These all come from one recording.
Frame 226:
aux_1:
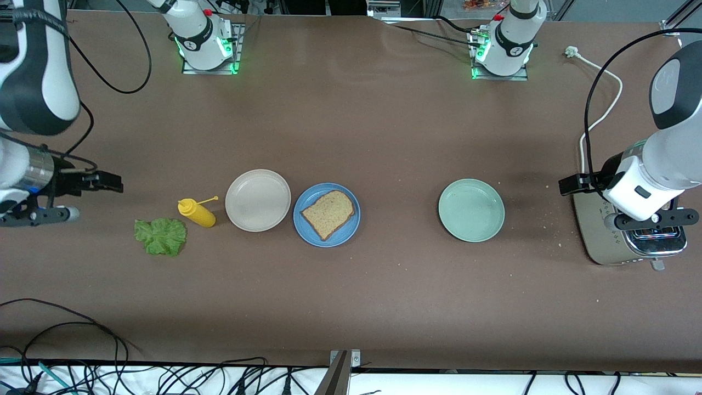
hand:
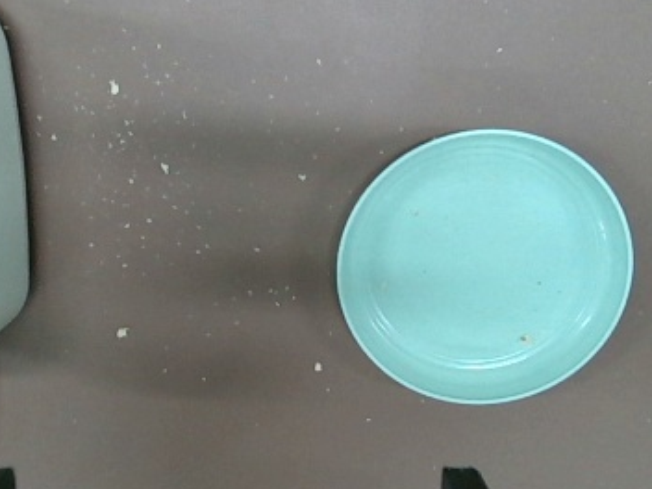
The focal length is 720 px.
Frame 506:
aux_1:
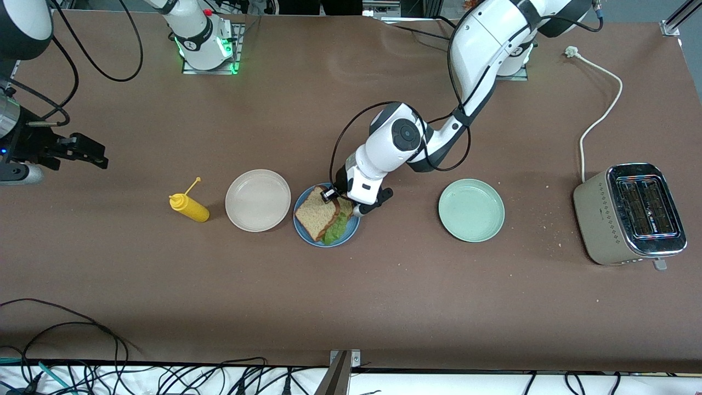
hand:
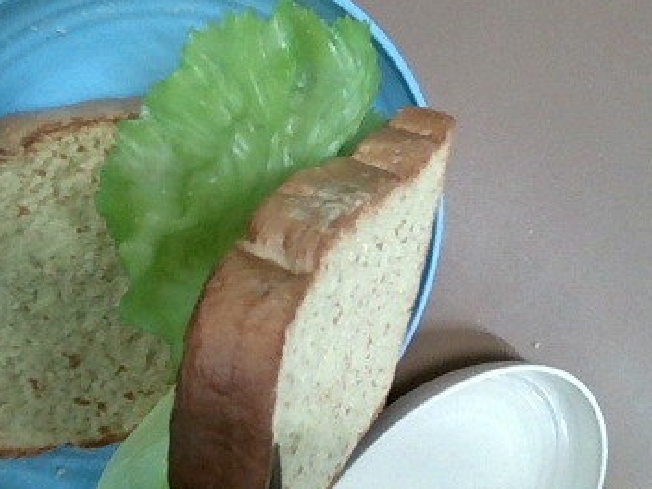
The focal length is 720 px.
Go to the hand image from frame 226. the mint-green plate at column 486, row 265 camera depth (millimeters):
517
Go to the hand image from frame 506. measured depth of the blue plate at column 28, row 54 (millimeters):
189
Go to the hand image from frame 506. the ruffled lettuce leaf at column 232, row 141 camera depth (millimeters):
156
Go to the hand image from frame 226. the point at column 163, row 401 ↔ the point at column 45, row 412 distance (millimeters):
99
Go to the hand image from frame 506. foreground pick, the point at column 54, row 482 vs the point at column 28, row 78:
point at column 28, row 78
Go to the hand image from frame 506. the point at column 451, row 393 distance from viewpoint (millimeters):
341
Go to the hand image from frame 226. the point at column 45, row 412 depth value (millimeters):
566
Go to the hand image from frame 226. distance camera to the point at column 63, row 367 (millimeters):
554
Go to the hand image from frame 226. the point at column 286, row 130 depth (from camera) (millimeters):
495
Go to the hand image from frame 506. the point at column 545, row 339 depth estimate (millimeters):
376
